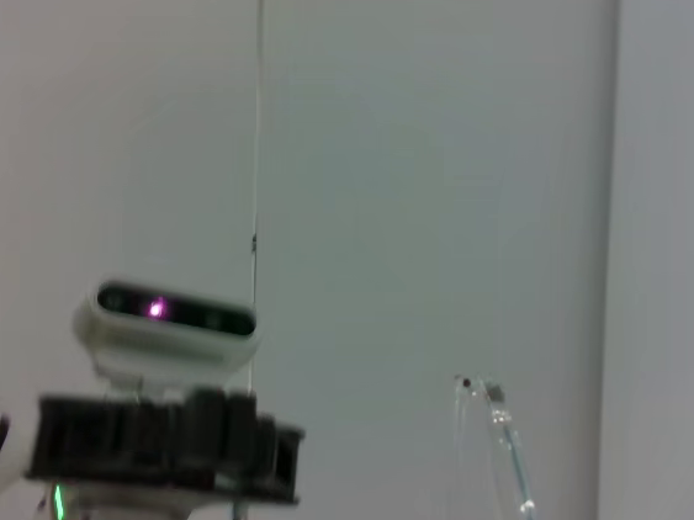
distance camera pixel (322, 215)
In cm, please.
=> I'd estimate 77.8 cm.
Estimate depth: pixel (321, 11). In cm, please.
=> I'd say 75.6 cm.
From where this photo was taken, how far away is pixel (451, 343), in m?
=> It's about 0.800 m away.
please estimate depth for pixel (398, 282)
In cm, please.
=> I'd estimate 79.1 cm.
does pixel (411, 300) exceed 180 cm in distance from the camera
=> no
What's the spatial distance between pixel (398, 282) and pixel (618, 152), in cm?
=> It comes to 25.3 cm.
